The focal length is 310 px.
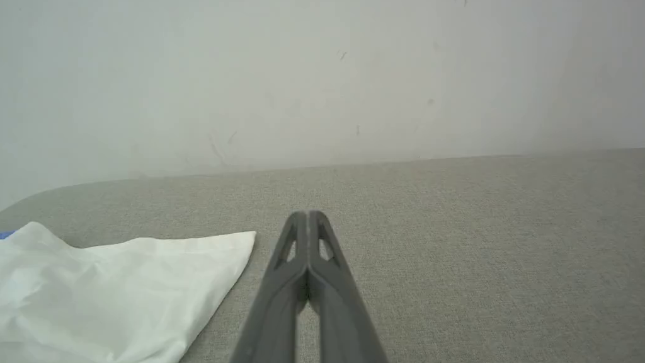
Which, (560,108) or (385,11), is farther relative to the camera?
(560,108)

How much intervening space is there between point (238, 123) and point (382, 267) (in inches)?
15.06

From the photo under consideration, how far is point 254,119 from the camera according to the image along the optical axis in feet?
1.77

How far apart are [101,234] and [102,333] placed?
158 millimetres

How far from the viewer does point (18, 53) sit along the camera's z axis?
0.45m

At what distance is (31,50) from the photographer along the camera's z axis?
0.45 m

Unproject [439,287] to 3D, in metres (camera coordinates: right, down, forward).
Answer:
(0.092, 0.084, 0.249)

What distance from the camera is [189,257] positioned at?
0.933 feet

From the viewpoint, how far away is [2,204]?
613 millimetres

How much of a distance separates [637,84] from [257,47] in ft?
2.22

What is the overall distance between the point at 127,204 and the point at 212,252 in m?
0.17

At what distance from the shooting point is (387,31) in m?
0.47

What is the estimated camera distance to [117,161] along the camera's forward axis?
0.57 meters

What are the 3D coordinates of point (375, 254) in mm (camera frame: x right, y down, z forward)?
(47, 65, 281)

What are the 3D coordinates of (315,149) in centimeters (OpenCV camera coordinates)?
(-1.3, -6.0, 58.1)

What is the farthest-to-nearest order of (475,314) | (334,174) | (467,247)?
(334,174), (467,247), (475,314)

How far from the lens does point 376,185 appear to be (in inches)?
15.30

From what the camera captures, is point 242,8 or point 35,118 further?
point 35,118

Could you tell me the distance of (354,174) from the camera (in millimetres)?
420

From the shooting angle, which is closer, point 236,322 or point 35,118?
point 236,322

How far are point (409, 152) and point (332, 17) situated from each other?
0.912 feet

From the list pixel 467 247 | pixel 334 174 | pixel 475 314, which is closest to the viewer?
pixel 475 314

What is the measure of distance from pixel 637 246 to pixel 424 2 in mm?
391
